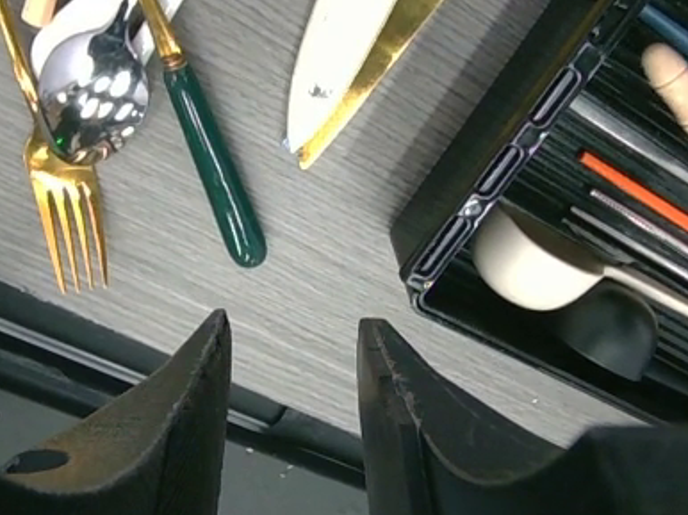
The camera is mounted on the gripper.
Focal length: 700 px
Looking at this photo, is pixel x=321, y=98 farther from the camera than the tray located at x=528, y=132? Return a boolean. True
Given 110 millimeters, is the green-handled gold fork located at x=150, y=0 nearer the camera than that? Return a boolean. False
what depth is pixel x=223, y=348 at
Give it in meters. 0.128 meters.
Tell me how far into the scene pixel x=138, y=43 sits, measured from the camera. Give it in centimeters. 22.8 centimeters.
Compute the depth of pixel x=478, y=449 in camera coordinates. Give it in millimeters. 78 millimeters.
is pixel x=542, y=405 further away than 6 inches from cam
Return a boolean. True
